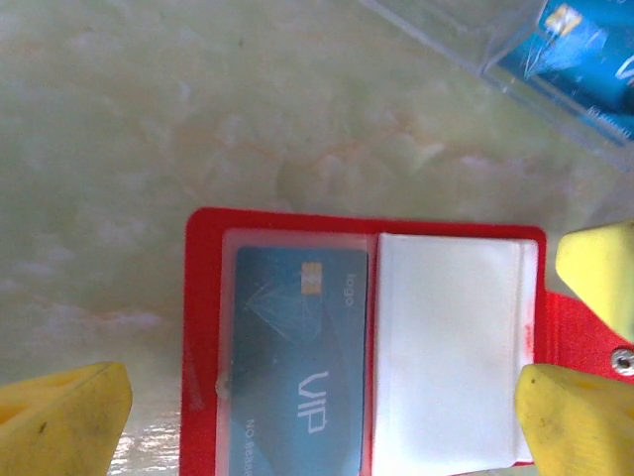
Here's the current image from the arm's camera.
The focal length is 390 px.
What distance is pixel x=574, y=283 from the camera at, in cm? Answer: It's about 13.1 cm away.
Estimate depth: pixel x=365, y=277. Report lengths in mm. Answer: Around 149 mm.
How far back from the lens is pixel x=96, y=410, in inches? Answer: It's roughly 3.2 in from the lens.
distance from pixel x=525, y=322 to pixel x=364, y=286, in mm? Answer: ~81 mm
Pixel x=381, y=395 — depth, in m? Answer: The camera is 0.152 m from pixel x=381, y=395.
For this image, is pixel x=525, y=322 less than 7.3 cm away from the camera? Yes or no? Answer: no
